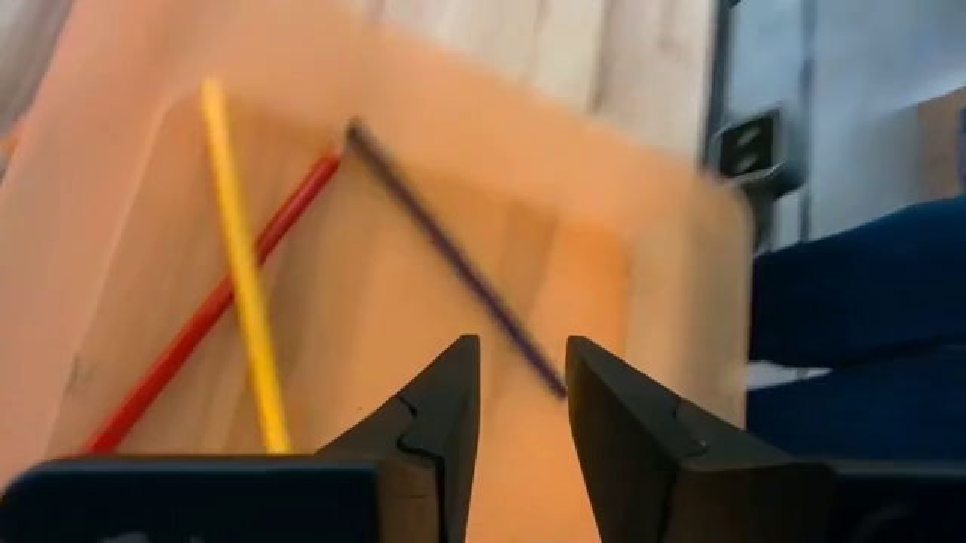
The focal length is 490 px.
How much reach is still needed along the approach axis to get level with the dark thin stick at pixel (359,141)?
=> 4.8 inches
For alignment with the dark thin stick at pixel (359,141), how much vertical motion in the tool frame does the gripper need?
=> Up 1.5 inches
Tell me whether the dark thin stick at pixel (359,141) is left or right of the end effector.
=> Left
